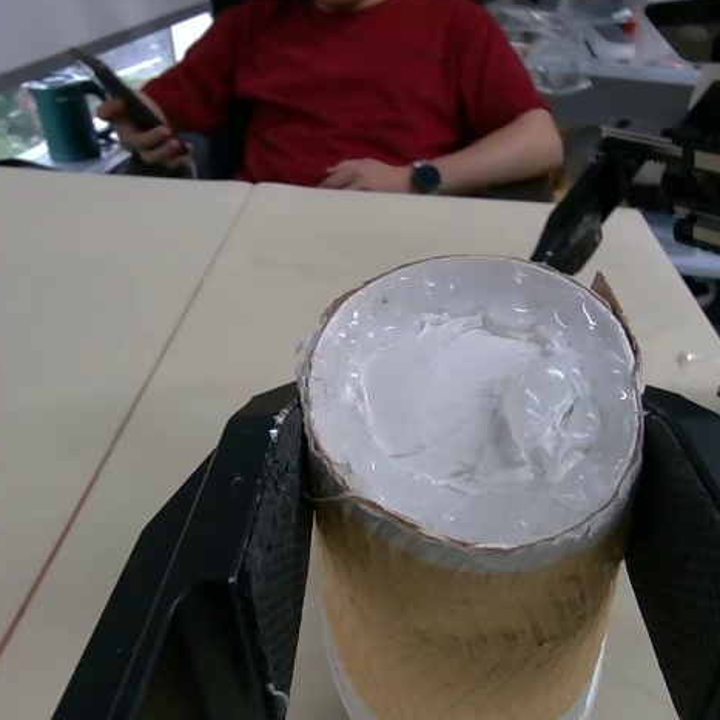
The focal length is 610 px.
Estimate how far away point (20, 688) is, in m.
0.220
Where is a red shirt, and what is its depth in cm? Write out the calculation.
Location: (363, 82)
Edge pixels: (157, 100), (527, 76)
Span in the image = √((527 - 157)² + (100 - 76)²) = 371 px
Actual span ≈ 55.4 cm
Depth = focal length × actual span / span in the image = 610 × 55.4 / 371 = 91.1 cm
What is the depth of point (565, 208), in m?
0.222
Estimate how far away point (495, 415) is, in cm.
8.6
